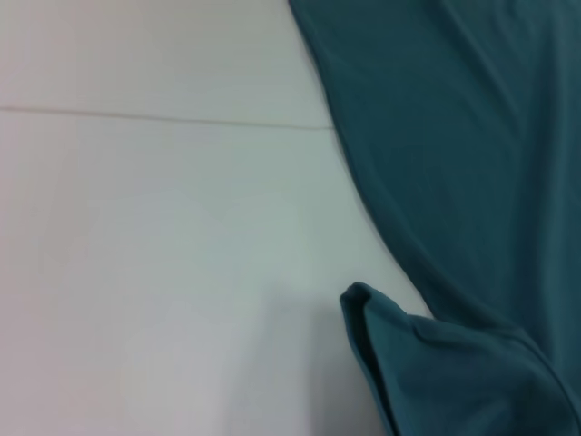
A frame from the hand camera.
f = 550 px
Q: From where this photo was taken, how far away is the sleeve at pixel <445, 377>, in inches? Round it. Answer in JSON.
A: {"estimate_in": 11}
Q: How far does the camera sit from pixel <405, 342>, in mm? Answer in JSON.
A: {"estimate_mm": 286}
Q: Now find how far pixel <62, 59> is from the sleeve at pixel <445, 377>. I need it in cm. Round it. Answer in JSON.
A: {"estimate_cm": 31}
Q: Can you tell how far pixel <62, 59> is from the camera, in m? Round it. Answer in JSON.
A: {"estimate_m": 0.38}
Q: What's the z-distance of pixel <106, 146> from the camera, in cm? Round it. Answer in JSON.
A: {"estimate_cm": 33}
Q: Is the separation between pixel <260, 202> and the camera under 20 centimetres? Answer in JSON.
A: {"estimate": false}
